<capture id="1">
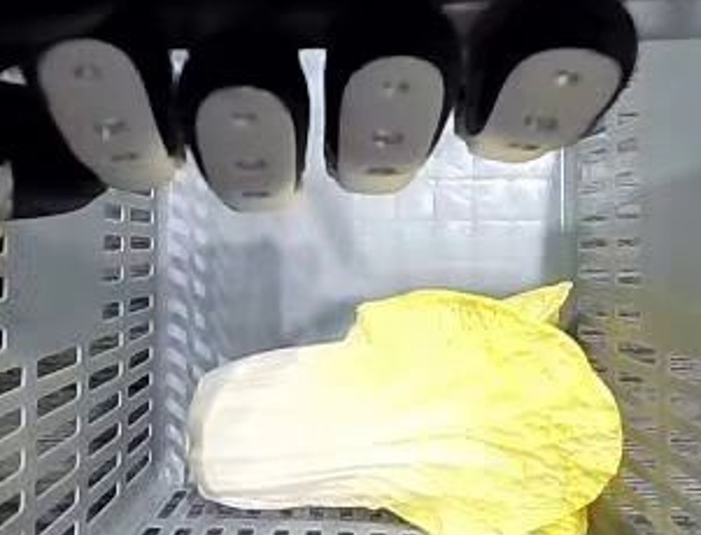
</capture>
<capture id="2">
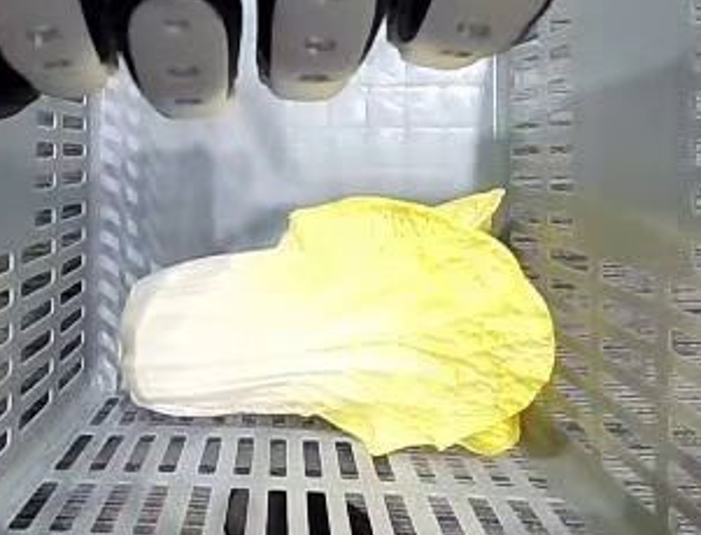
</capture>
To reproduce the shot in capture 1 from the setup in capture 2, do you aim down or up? Up.
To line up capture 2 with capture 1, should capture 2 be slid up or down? Down.
